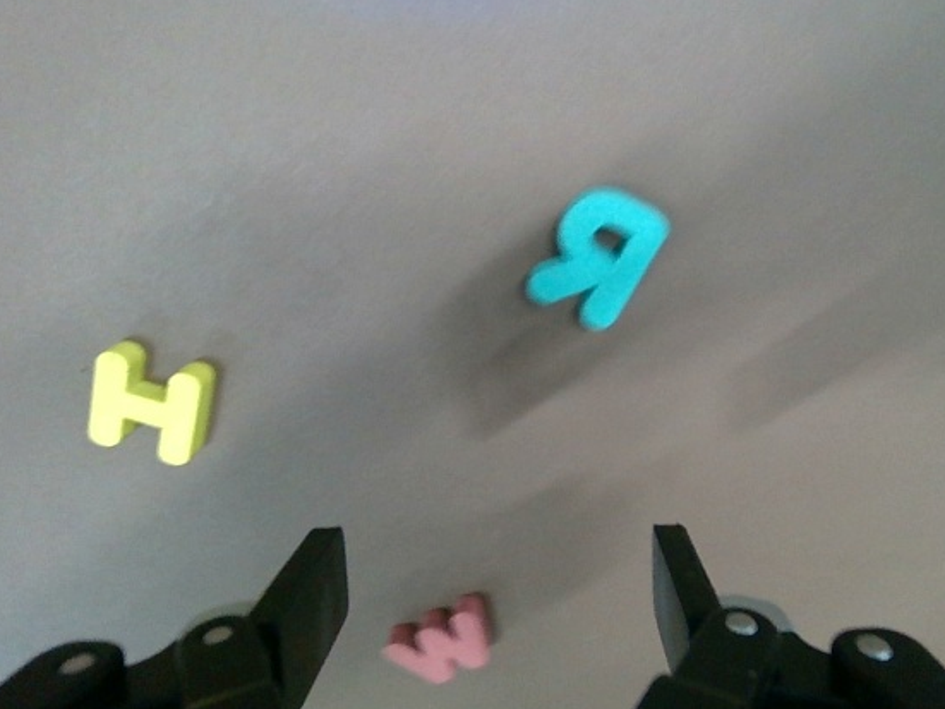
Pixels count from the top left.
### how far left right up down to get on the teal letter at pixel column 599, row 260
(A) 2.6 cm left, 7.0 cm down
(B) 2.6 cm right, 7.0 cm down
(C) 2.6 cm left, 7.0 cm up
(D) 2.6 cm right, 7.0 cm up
(D)

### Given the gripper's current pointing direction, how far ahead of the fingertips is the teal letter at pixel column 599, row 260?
1.7 cm

